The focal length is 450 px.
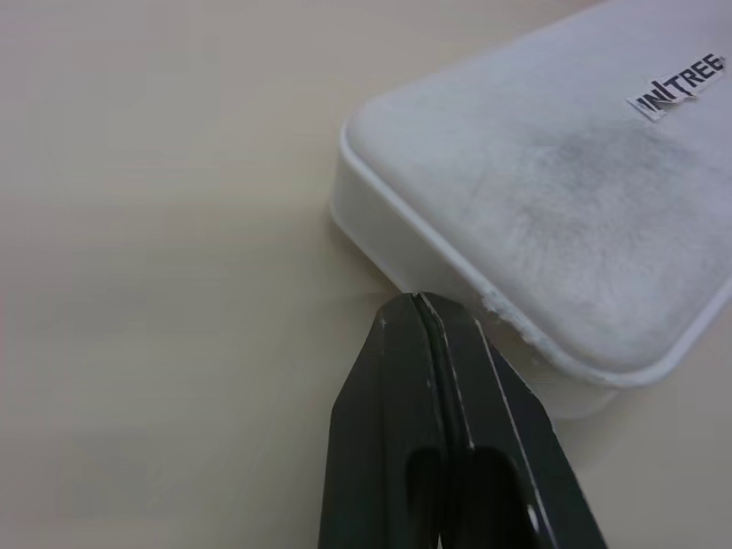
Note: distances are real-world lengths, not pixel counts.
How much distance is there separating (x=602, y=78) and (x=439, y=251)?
0.261 ft

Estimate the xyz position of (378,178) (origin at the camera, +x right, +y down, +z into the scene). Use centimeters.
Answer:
(0.3, -2.1, 9.6)

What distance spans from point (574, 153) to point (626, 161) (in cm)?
1.3

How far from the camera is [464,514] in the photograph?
0.192 feet

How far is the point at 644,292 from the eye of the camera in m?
0.086

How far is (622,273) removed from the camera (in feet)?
0.288

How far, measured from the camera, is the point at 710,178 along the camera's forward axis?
108mm

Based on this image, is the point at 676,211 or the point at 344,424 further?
the point at 676,211

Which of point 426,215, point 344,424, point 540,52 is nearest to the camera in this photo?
point 344,424

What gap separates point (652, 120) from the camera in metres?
0.117

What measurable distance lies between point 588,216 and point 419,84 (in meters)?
0.050

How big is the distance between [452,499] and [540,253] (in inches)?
1.93

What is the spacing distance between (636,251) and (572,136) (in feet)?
0.109

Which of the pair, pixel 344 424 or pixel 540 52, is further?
pixel 540 52

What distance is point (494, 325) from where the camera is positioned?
85 millimetres

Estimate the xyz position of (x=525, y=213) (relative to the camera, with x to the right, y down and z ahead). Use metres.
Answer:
(0.032, -0.013, 0.091)

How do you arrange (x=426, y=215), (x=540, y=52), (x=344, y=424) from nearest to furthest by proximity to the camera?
1. (x=344, y=424)
2. (x=426, y=215)
3. (x=540, y=52)

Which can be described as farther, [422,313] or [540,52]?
[540,52]

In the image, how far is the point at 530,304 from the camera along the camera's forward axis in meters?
0.083

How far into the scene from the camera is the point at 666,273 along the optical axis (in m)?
0.090

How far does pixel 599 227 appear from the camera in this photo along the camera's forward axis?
9.3cm

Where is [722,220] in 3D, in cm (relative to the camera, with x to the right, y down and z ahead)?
(8.1, -1.3, 10.1)
